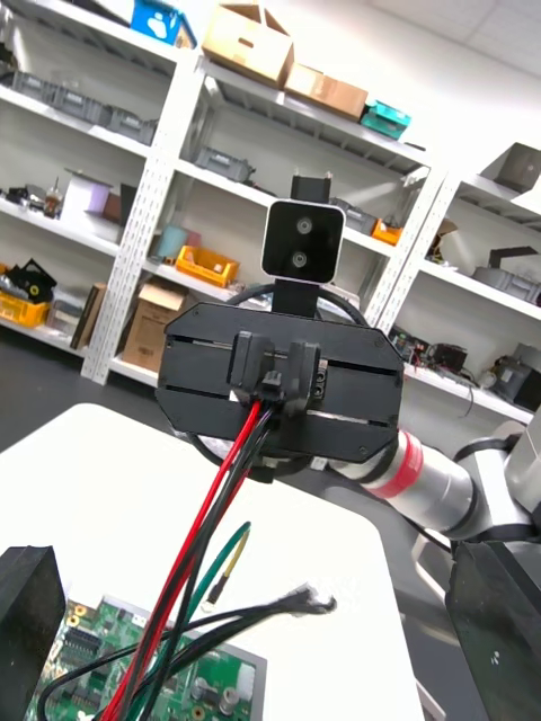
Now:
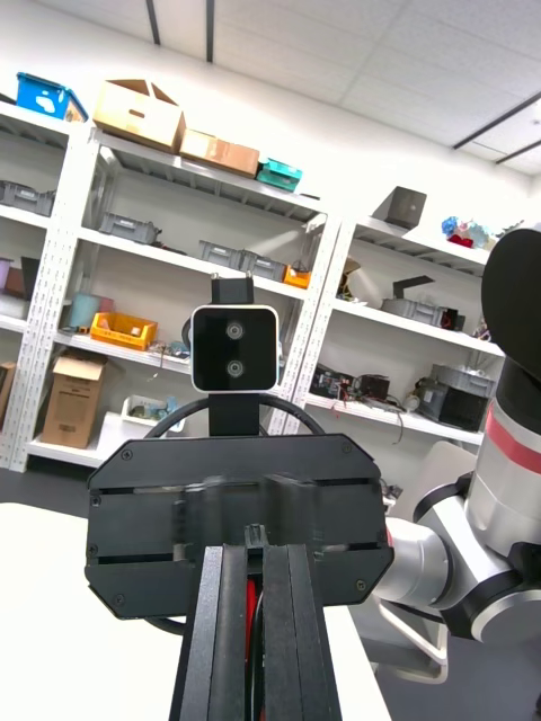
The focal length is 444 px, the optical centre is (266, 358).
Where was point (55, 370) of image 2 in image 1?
[141, 295]
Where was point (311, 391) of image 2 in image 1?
hidden
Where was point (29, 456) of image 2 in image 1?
[110, 372]
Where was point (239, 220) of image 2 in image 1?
[335, 165]
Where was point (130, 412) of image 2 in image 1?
hidden
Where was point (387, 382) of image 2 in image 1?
[464, 354]
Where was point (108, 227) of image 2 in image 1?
[204, 160]
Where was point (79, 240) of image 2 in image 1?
[175, 172]
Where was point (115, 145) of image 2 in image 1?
[220, 76]
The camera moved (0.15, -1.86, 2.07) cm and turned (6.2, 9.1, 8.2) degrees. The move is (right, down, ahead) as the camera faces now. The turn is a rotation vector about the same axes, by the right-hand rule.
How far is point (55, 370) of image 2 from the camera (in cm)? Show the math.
Match in image 1: (141, 295)
Lens distortion: small
With the camera's turn undone = (141, 295) rotated by (-6.2, -9.1, -8.2) degrees = (57, 366)
Shift in y = 366 - 370 = -4 px, too small to triangulate
Estimated depth ~ 226.7 cm
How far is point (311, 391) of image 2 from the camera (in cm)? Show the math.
Match in image 1: hidden, so can't triangulate
Estimated depth ~ 250.5 cm
